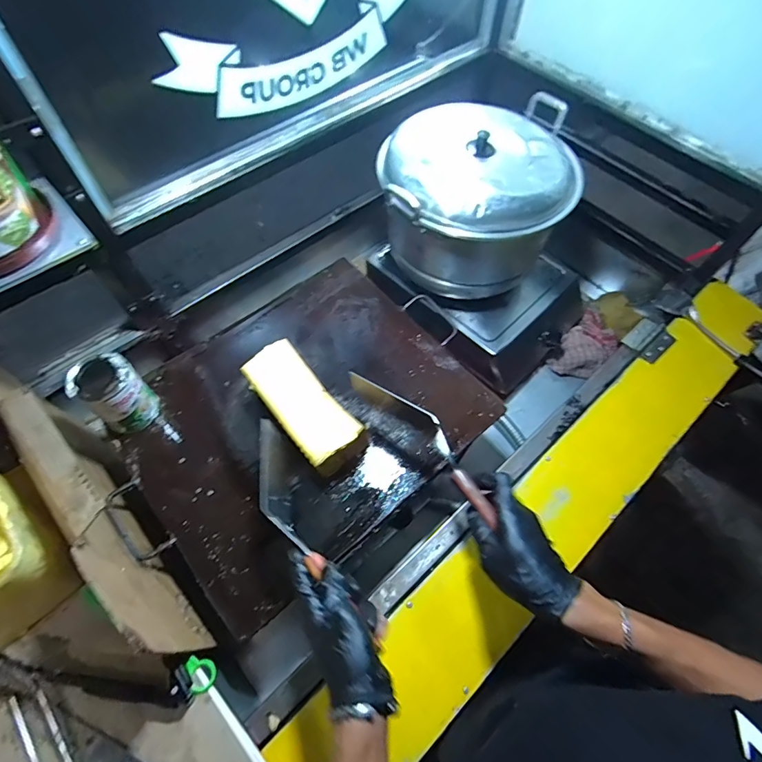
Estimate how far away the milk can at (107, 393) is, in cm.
60.6
